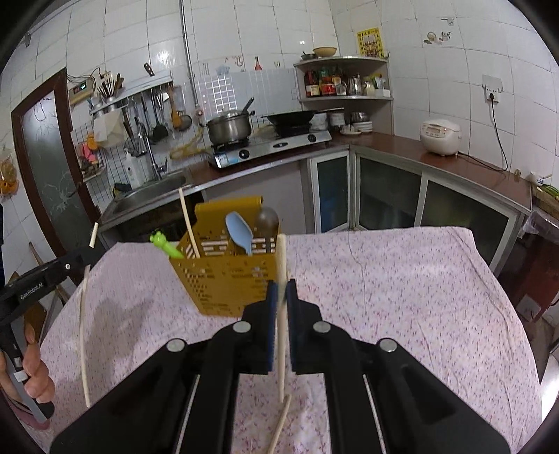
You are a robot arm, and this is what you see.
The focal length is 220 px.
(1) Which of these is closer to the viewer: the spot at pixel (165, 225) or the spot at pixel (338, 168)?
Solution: the spot at pixel (165, 225)
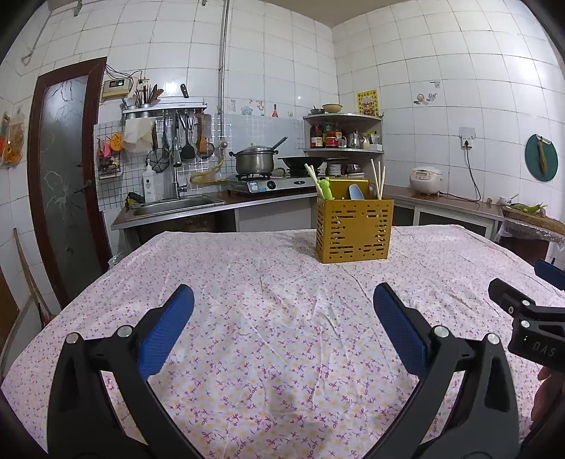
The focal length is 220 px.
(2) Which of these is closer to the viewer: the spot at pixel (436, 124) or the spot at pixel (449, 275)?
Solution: the spot at pixel (449, 275)
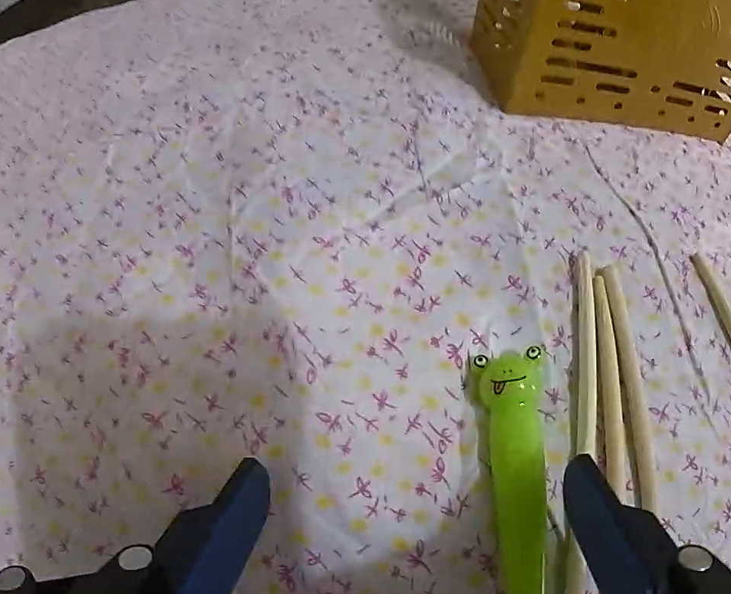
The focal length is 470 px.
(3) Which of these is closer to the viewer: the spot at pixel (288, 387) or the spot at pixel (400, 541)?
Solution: the spot at pixel (400, 541)
